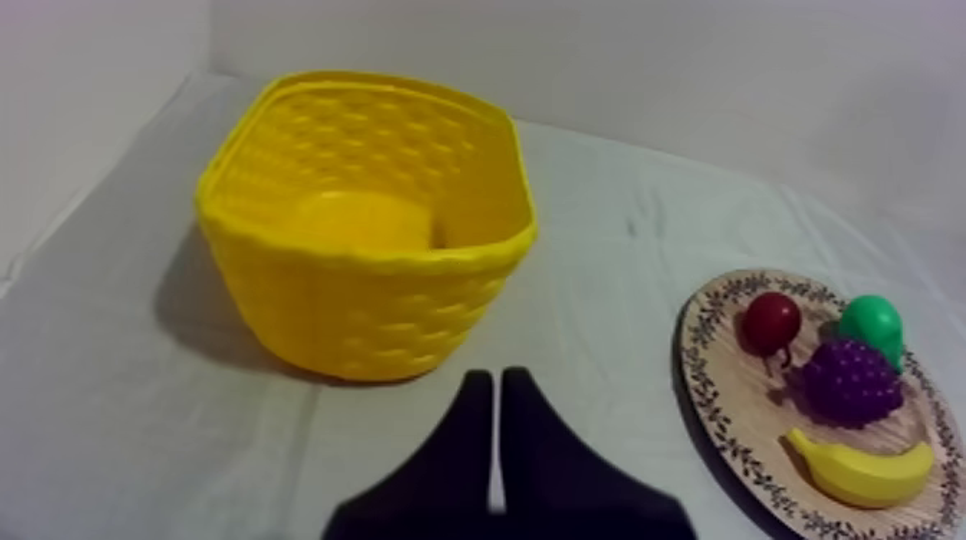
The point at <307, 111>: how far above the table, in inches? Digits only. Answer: 3.4
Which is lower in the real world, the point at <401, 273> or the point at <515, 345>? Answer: point at <515, 345>
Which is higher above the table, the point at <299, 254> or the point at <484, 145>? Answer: point at <299, 254>
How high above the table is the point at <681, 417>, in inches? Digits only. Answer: 0.0
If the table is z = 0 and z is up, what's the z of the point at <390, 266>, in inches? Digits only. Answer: 4.2
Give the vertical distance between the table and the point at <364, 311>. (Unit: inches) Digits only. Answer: 2.9
